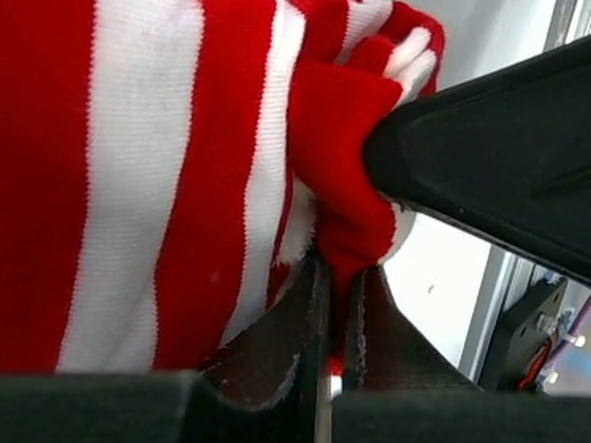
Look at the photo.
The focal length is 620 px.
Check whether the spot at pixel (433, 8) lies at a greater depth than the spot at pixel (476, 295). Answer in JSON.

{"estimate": false}

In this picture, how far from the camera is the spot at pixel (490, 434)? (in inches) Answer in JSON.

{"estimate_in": 1.3}

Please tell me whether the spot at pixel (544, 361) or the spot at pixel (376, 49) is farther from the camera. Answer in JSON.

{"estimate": "spot at pixel (544, 361)"}

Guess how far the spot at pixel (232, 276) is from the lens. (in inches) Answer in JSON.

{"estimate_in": 4.3}

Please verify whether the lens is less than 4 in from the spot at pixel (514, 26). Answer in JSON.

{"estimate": false}

